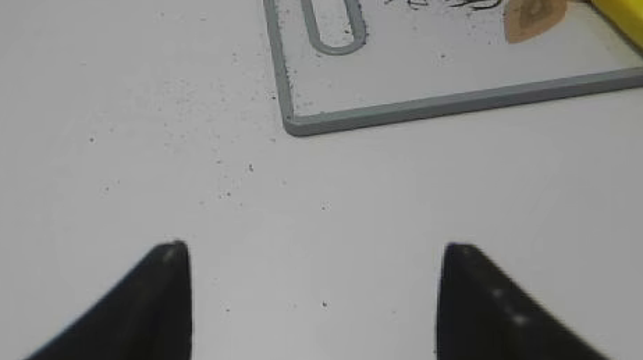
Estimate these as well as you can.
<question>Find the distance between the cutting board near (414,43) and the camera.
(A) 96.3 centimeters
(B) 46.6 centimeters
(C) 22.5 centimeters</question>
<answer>B</answer>
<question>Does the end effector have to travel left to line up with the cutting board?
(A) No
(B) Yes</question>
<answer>A</answer>
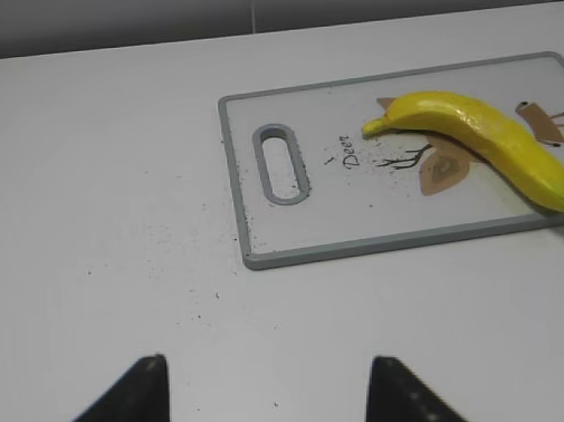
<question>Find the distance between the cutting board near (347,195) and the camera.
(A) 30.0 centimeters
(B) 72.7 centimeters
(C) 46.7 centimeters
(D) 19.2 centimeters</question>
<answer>C</answer>
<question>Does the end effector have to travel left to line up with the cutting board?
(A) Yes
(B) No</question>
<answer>B</answer>
